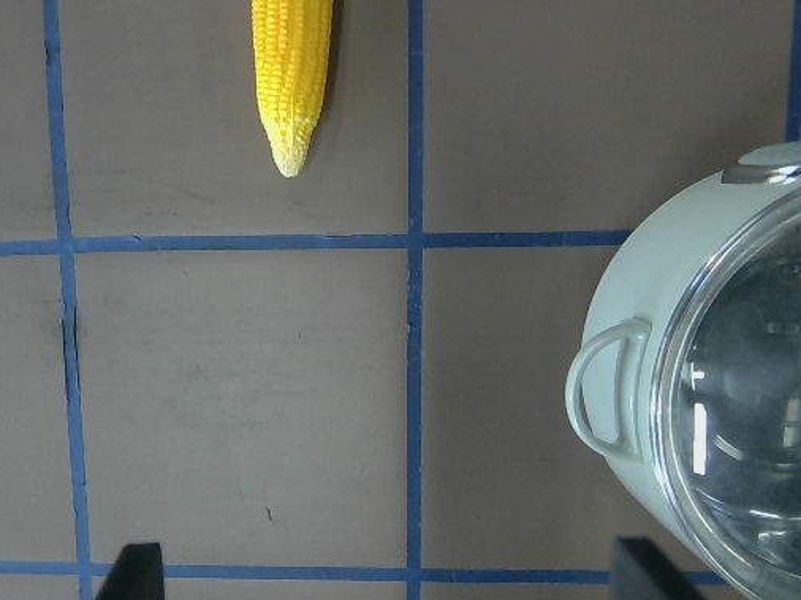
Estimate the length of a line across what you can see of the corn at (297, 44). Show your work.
Physical span ≈ 4.6 cm
Edge pixels: (254, 44), (328, 44)
Span in pixels = 328 − 254 = 74 px
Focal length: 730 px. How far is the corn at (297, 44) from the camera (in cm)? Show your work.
Distance from the camera = focal length × physical span ÷ span in pixels = 730 × 4.6 ÷ 74 = 45.4 cm
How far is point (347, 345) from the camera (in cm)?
50.4
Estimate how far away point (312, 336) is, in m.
0.51
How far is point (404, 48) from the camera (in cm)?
47.7
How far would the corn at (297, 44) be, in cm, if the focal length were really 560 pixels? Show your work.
Distance from the camera = focal length × physical span ÷ span in pixels = 560 × 4.6 ÷ 74 = 34.8 cm
